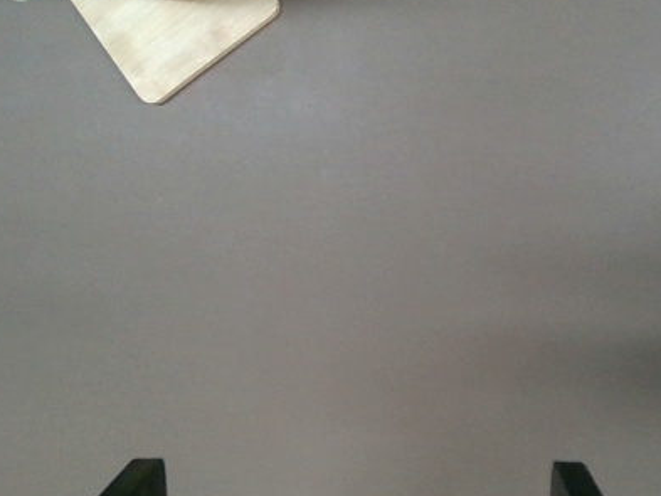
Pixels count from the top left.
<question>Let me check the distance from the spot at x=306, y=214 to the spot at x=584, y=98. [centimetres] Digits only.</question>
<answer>28.2</answer>
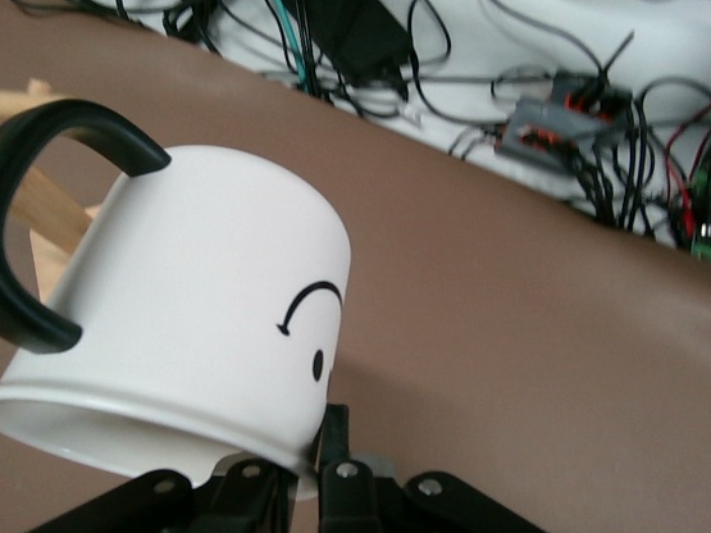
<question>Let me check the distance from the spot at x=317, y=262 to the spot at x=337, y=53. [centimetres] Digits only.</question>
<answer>46.7</answer>
